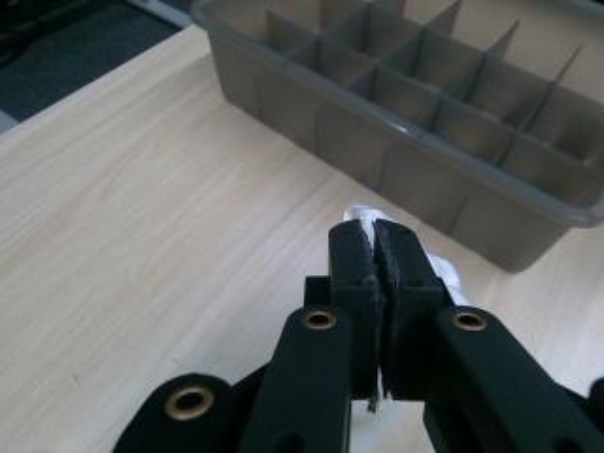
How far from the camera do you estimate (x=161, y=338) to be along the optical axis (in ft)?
0.800

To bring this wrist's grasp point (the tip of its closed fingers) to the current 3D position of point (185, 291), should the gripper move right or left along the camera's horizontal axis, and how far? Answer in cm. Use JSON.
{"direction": "left", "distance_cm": 9.0}

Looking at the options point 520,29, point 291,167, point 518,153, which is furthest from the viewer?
point 520,29

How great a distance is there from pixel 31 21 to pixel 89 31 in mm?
192

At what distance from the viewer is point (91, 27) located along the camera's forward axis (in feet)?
5.241

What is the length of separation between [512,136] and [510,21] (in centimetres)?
16.3

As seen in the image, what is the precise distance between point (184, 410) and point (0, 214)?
1.008 feet

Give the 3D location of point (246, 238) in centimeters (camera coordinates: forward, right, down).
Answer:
(28.2, -3.7, 0.8)

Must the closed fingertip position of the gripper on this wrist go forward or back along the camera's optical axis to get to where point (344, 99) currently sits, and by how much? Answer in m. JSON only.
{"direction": "forward", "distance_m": 0.133}

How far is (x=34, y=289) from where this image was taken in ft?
0.862

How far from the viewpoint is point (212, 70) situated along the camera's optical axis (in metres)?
0.388

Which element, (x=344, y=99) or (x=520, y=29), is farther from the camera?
(x=520, y=29)

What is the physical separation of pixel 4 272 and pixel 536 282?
0.343m

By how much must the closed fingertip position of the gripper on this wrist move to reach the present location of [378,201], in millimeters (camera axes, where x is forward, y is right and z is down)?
(188, 39, -26)

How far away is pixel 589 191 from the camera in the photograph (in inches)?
9.11

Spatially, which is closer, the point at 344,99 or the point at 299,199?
the point at 344,99

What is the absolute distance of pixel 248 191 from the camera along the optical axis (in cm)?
30.6

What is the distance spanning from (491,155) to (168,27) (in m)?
1.628

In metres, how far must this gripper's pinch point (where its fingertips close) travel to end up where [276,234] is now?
0.175

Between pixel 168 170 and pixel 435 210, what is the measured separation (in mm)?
198

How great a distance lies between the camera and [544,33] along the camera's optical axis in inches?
13.69

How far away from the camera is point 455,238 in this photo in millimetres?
278

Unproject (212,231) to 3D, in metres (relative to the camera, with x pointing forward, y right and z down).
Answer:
(0.286, -0.061, 0.003)

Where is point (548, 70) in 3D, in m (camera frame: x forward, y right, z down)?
(0.363, 0.229, -0.145)

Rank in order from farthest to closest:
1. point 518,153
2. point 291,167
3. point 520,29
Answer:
point 520,29, point 291,167, point 518,153

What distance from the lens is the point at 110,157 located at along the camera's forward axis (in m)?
0.326
